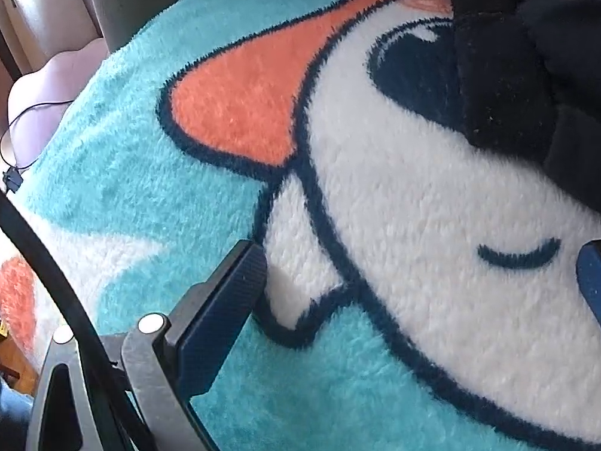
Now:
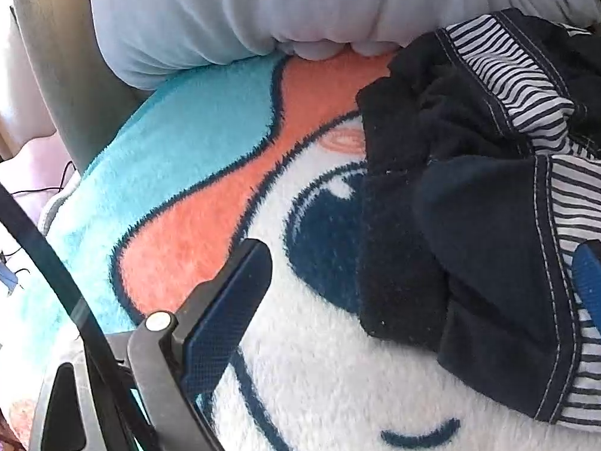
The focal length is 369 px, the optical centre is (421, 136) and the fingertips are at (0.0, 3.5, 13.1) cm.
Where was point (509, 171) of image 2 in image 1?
out of view
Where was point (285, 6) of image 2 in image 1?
out of view
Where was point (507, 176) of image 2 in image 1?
[600, 9]
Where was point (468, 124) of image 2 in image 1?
out of view
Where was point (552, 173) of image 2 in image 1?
out of view
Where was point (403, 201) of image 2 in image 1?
[502, 27]
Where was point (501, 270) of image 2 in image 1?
out of view
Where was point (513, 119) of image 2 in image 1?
out of view
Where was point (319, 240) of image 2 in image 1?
[405, 68]
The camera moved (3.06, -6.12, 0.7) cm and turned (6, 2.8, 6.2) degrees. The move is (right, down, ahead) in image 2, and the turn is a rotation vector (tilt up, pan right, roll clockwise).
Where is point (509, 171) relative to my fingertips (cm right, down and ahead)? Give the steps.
Match in image 1: out of view, so can't triangulate
Depth by eye: about 13.8 cm
Right of the camera = (x - centre x) * depth / focal length = (509 - 421) * 13.8 / 369 = 3.3 cm
Down from the camera = (y - centre y) * depth / focal length = (171 - 136) * 13.8 / 369 = 1.3 cm
Offset = (right, down, depth) - fingertips = (3.3, 1.3, 13.8) - (0.0, 3.5, 13.1) = (3.3, -2.2, 0.7) cm
Would the fingertips close on that exact spot? no
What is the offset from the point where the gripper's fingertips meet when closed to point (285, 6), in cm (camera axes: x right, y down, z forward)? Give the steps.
Match in image 1: out of view, so can't triangulate
Depth by eye: about 22.6 cm
Right of the camera: about -9.1 cm
Down from the camera: about -8.7 cm
Offset = (right, down, depth) - fingertips = (-9.1, -8.7, 22.6) - (0.0, 3.5, 13.1) = (-9.1, -12.2, 9.5) cm
Would the fingertips close on that exact spot? no
